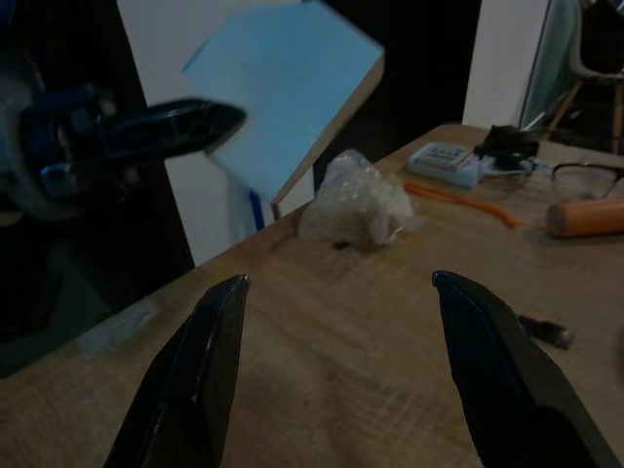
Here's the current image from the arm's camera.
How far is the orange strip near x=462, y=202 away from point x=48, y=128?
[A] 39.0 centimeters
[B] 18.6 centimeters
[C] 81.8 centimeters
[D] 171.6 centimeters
[A] 39.0 centimeters
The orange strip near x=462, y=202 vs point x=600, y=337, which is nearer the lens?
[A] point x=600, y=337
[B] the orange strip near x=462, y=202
[A] point x=600, y=337
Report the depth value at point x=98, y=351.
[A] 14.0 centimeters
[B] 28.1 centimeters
[B] 28.1 centimeters
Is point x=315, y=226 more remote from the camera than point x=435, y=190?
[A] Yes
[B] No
[B] No
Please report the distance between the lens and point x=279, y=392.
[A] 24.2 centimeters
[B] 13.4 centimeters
[A] 24.2 centimeters
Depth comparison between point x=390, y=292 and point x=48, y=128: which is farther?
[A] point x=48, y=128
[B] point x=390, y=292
[B] point x=390, y=292
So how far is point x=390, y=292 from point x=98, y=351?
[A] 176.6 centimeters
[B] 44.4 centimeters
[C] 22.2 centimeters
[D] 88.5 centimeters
[C] 22.2 centimeters
